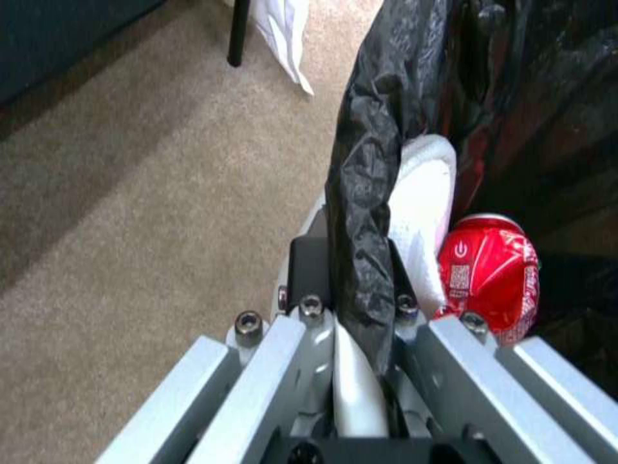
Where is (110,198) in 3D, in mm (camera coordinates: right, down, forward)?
(-261, -34, 414)

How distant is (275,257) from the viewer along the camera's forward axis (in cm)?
47.1

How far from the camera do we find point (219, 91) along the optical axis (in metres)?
0.538

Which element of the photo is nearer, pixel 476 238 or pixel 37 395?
pixel 476 238

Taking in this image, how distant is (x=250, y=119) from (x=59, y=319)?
0.344 m

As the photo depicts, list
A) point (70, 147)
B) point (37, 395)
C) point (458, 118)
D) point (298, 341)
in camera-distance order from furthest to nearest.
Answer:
point (70, 147)
point (37, 395)
point (458, 118)
point (298, 341)

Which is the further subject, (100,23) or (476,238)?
(100,23)

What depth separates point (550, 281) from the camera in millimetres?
218

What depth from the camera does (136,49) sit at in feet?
1.657

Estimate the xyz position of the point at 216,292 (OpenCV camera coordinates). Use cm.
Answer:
(-12.2, 6.1, 42.2)

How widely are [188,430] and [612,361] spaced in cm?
23.7

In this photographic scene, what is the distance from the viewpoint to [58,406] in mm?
325

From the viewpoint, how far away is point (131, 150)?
0.446 metres

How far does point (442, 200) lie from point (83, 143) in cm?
46.8

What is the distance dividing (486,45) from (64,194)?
18.35 inches

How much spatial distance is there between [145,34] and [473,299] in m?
0.569

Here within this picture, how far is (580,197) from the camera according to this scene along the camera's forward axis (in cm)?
19.8

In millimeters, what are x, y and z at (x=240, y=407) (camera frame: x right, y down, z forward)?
(-14, 28, 66)

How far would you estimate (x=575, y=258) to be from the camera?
208 mm

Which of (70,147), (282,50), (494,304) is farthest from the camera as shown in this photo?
(282,50)

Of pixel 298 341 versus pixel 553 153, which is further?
pixel 553 153

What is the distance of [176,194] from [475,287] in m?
0.390

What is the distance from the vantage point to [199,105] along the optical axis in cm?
51.4
